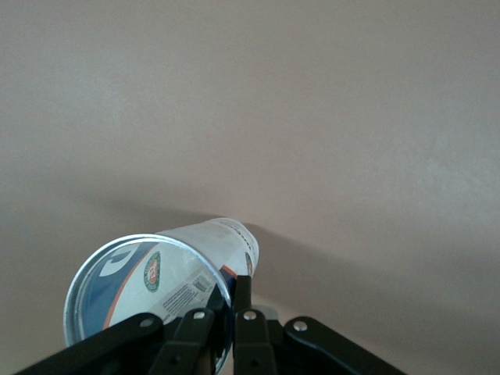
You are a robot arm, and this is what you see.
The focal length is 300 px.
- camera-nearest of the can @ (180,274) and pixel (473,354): The can @ (180,274)
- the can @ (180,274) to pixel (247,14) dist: 0.290m
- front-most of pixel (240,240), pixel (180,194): Pixel (240,240)
